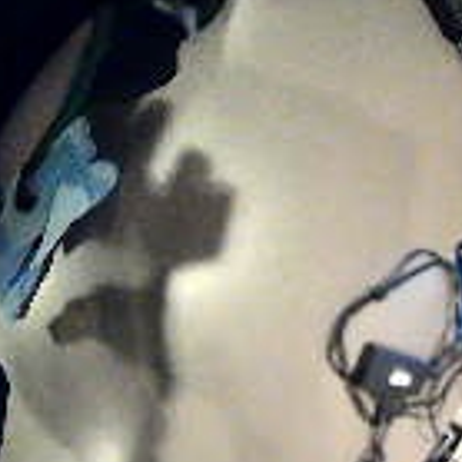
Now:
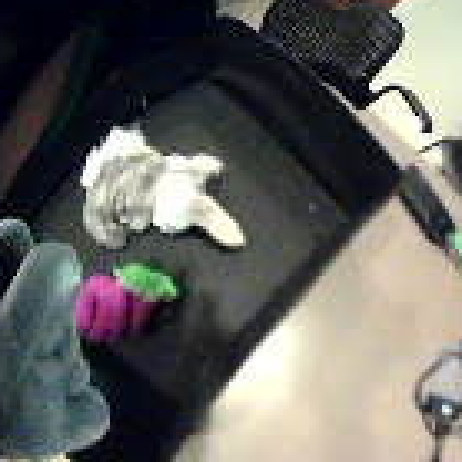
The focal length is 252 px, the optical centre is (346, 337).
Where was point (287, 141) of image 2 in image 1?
out of view
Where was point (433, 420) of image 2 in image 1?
[370, 398]
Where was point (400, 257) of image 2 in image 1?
[350, 24]
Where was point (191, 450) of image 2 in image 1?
out of view
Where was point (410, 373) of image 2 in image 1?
[329, 294]
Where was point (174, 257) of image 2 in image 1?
out of view
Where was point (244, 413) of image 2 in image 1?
out of view
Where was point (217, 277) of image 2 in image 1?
out of view
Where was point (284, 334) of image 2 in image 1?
out of view
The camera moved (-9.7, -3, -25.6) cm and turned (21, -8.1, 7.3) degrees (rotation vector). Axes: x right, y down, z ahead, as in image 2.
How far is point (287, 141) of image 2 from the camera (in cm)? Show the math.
In image 1: out of view, so can't triangulate
Estimated depth ≈ 29.9 cm
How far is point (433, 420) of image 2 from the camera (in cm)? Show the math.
In image 1: (370, 398)
Lens distortion: too large to triangulate
Estimated depth ≈ 44.8 cm
